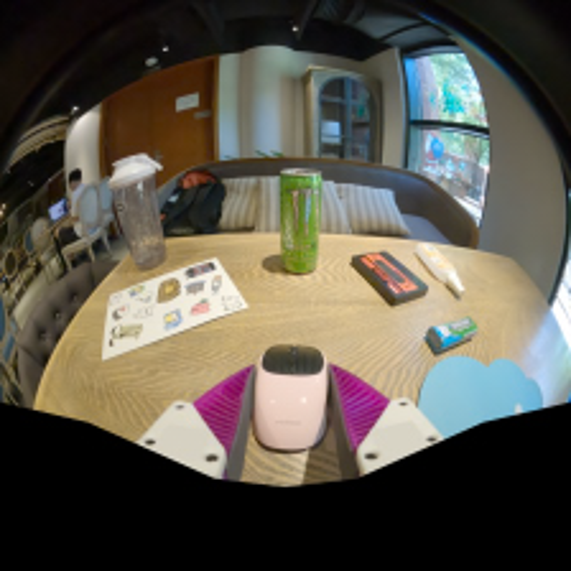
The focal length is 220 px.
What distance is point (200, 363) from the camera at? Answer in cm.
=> 21.2 cm
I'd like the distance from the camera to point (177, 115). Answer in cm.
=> 191.7 cm
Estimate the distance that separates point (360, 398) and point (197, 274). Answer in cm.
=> 31.8 cm
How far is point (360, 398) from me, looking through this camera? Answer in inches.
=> 4.0 in
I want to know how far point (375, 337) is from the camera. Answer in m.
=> 0.236 m
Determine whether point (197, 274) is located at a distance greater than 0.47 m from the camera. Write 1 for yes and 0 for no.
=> 0
